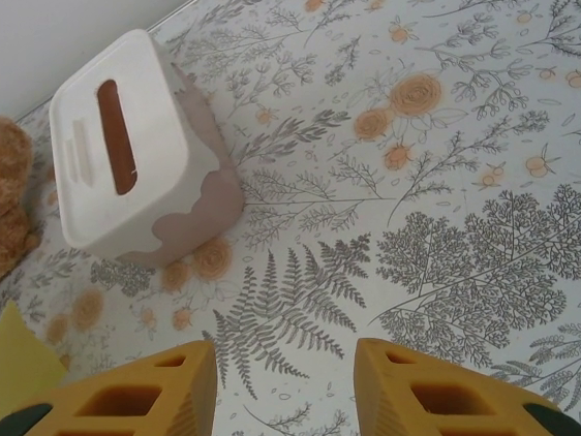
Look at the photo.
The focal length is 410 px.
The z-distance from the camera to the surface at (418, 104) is 322 mm.
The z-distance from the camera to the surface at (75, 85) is 378 mm.
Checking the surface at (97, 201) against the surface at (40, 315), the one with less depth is the surface at (97, 201).
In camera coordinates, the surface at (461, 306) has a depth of 261 mm.
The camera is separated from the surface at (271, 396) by 292 mm.
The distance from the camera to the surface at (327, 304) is 298 mm.
